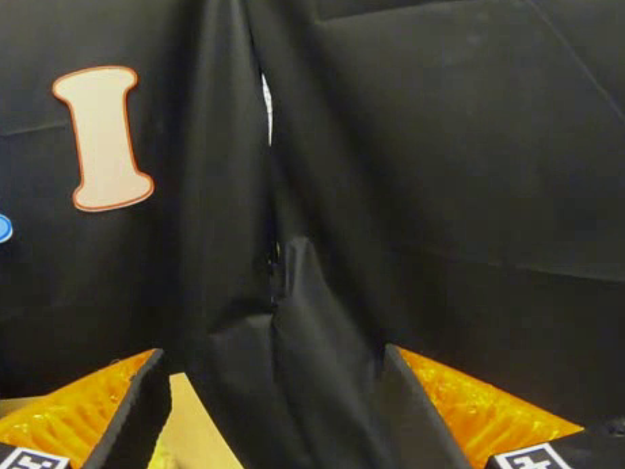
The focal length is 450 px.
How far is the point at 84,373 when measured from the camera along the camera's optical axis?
80.8cm

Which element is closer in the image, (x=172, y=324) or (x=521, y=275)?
(x=521, y=275)

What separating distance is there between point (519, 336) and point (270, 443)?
2.302 ft

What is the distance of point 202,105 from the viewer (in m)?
0.813

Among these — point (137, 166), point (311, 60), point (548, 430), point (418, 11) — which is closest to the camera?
point (548, 430)

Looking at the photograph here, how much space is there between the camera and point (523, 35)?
41.0 cm

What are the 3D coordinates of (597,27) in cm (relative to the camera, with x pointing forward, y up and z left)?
(34.1, 23.4, -32.1)

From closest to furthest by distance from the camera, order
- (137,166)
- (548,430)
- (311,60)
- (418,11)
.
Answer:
(548,430) → (418,11) → (311,60) → (137,166)

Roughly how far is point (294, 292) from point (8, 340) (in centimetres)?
59.5

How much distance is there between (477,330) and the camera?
0.565 meters

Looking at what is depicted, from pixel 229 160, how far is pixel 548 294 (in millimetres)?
636

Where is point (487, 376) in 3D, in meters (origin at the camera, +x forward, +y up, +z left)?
(0.566, -0.241, -0.257)

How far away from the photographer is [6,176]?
63.5 cm

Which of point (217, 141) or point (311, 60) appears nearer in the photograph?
point (311, 60)

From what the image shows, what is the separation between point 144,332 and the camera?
2.931ft

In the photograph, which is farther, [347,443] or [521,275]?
[347,443]

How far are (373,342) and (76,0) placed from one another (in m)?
0.937

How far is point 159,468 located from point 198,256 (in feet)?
1.731

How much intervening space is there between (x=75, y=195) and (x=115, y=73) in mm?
286

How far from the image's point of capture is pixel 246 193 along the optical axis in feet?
2.767

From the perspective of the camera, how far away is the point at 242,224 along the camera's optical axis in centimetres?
86.0

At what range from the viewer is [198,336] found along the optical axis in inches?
37.53

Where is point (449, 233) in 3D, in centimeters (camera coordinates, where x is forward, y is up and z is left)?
(56.5, -0.3, -18.6)
